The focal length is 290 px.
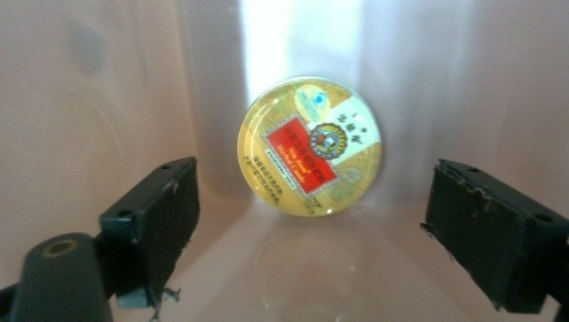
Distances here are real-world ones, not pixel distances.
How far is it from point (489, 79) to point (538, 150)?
0.154 feet

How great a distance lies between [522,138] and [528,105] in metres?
0.017

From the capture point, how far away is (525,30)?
0.431 feet

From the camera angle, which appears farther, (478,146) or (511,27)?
(478,146)

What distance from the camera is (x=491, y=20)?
13.2 cm

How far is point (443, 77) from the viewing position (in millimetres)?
144

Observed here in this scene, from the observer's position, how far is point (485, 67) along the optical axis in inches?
5.50

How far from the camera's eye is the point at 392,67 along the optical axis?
14.7cm

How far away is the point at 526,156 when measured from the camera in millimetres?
150

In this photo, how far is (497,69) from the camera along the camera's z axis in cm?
13.9

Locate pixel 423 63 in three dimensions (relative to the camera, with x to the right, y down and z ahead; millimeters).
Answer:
(69, -48, 144)

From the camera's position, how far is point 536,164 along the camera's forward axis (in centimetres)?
15.0

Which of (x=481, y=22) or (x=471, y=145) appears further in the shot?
(x=471, y=145)

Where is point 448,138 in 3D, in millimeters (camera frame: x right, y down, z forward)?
(87, -12, 154)

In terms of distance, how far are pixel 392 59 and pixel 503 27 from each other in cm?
4.9

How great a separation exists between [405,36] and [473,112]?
52mm
